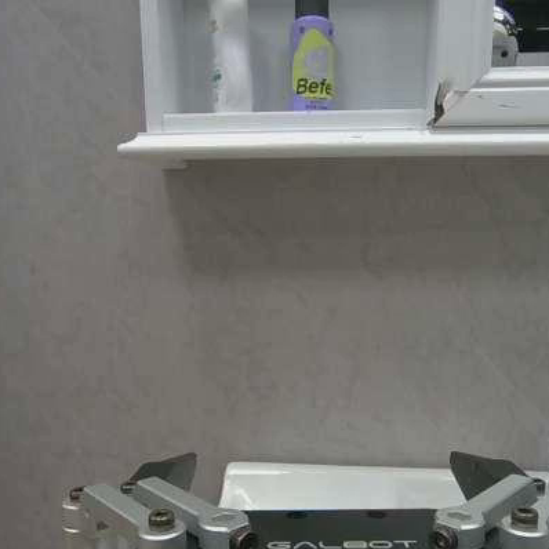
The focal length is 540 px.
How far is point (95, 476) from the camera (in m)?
0.735
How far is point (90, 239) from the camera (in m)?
0.661
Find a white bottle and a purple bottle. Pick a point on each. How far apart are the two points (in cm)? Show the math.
White bottle: pixel (231, 83), depth ≈ 52.8 cm
Purple bottle: pixel (313, 54), depth ≈ 51.6 cm
Offset in the image plane ≈ 8.4 cm
Depth offset = 52.8 − 51.6 = 1.2 cm
Total distance = √(offset in the image plane² + depth offset²) = √(8.4² + 1.2²) = 8.5 cm
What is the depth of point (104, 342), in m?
0.688
